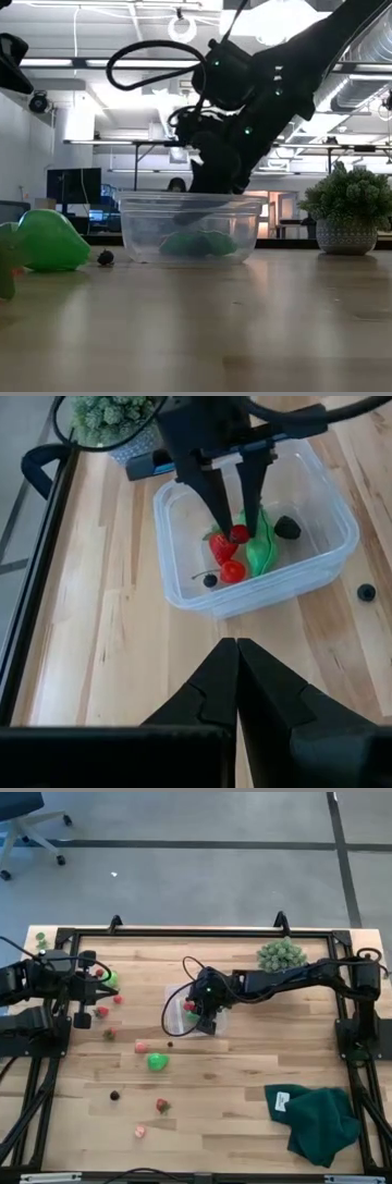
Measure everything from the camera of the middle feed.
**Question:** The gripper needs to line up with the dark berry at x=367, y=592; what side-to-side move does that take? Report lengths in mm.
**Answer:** 128 mm to the right

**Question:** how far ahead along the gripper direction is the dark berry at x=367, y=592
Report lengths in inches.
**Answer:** 7.7 in

